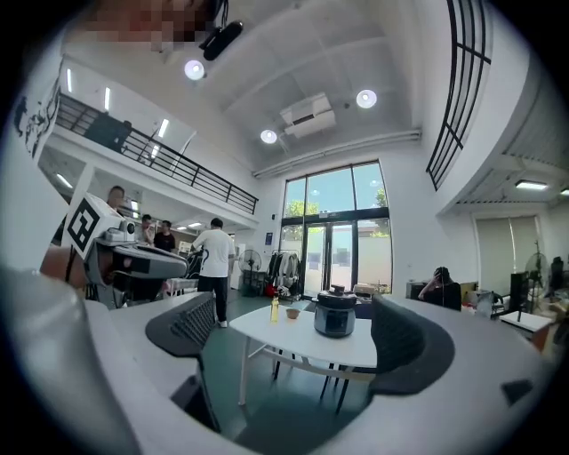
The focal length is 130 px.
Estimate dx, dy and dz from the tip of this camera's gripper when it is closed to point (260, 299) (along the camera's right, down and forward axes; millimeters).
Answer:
(-889, 2203, 3946)

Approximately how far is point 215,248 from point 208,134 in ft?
16.365

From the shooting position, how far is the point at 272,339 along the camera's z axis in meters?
0.650

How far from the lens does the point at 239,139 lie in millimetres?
5213

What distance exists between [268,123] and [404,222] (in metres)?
5.941

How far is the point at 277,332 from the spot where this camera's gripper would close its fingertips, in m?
0.863

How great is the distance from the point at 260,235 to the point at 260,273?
158.6cm

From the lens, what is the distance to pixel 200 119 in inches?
147.83

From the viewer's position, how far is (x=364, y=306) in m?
1.181

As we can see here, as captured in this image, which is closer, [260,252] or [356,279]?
[356,279]

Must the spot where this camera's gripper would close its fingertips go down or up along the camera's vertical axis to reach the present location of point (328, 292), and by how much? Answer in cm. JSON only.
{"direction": "down", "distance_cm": 34.8}

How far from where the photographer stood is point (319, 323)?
2.452 feet

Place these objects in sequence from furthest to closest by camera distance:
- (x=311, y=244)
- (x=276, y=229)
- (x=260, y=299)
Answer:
(x=276, y=229)
(x=311, y=244)
(x=260, y=299)

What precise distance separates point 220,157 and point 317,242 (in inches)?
200.78

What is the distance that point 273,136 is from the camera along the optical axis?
14.086ft

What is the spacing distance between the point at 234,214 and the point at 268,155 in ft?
11.936

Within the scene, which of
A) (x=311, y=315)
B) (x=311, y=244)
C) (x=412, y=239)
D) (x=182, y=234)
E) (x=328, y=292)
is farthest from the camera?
(x=182, y=234)

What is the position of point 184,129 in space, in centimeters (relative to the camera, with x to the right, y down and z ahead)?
(-381.7, -376.2, 353.6)

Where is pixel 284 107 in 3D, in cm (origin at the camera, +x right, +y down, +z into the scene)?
(-9.5, -448.2, 385.4)

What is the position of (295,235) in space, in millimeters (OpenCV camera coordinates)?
(308, 203, 5117)

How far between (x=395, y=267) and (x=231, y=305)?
452.4 cm

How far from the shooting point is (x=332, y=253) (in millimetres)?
4214

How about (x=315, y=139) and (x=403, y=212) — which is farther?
(x=315, y=139)

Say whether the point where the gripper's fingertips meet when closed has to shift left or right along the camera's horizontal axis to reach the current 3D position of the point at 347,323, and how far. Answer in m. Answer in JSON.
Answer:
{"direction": "right", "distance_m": 0.363}

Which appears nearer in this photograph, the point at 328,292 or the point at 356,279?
the point at 328,292

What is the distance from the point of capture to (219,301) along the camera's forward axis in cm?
205.0

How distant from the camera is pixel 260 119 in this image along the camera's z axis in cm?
439.7
